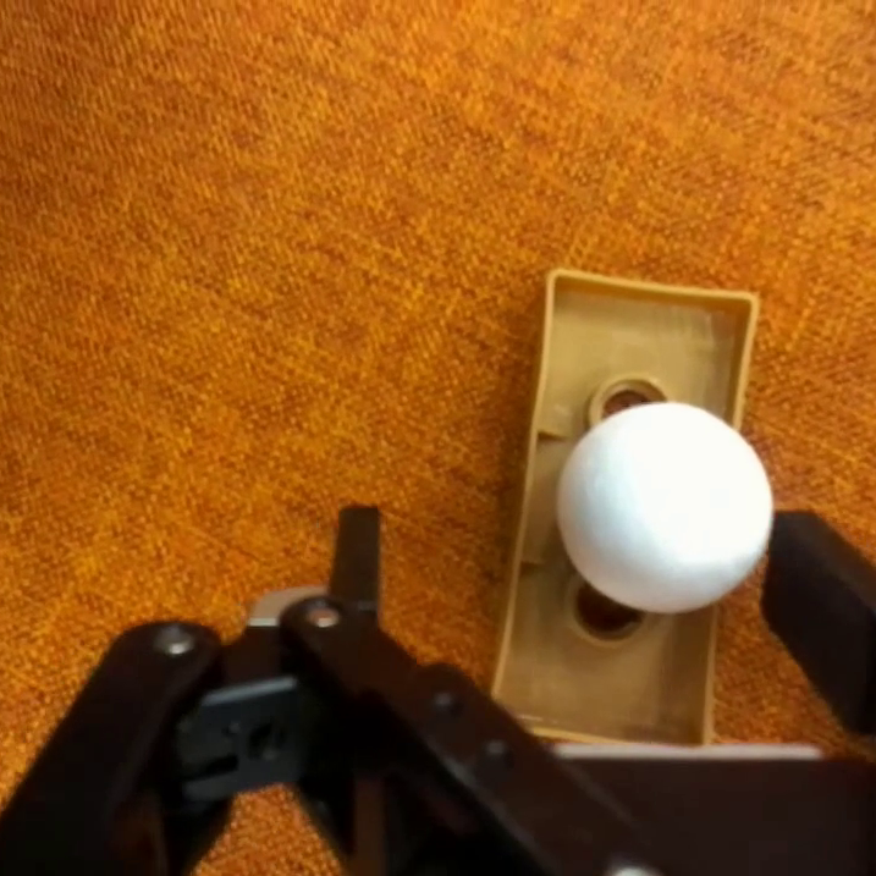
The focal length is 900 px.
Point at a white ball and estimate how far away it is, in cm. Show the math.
Location: (664, 508)
Edges: (642, 401), (686, 613)
Apparent size = √((686 - 642)² + (613 - 401)²) = 217 px
Real size ≈ 3.8 cm
Distance from the camera = focal length · real size / apparent size = 900 · 3.8 / 217 = 15.8 cm
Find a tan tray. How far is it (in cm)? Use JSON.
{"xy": [644, 329], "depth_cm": 18.6}
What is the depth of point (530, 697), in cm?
18.1
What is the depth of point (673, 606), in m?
0.157
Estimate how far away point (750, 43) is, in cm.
19.4
